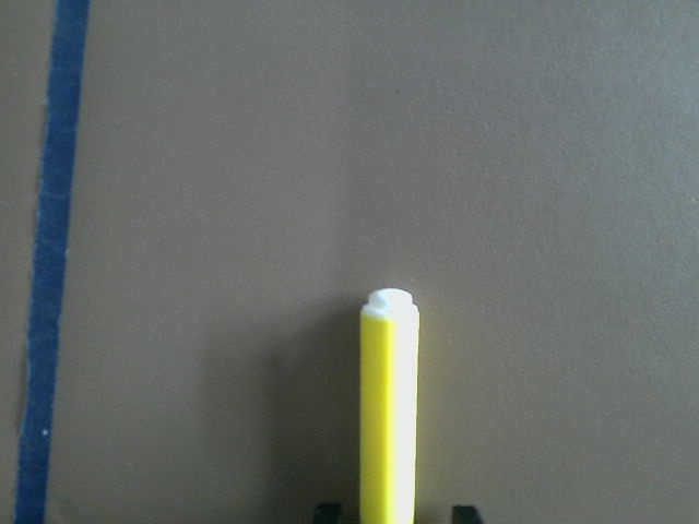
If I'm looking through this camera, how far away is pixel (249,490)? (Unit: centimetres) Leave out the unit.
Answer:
15.5
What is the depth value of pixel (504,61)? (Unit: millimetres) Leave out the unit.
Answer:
143
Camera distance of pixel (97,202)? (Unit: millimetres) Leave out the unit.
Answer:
150
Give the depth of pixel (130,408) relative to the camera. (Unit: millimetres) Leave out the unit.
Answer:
154
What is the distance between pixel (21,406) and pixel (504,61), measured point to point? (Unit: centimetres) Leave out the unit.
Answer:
17.7
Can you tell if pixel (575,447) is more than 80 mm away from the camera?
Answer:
yes
